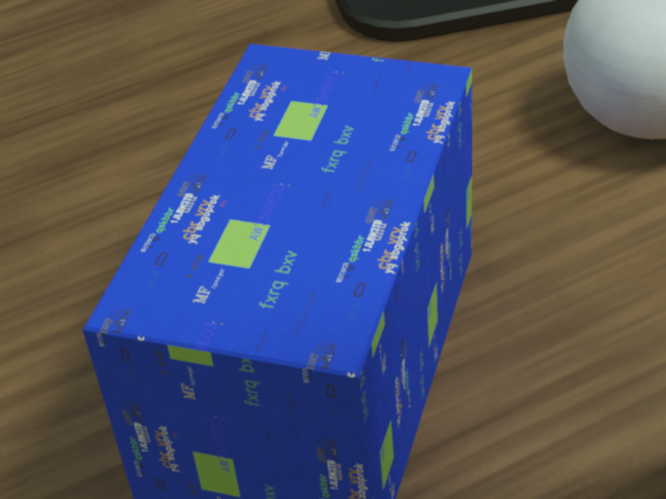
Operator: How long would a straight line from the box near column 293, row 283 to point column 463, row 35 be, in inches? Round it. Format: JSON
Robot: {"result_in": 10}
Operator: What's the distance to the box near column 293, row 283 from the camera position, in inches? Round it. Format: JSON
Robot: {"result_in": 13}
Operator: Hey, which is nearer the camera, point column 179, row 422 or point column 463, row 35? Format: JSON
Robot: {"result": "point column 179, row 422"}
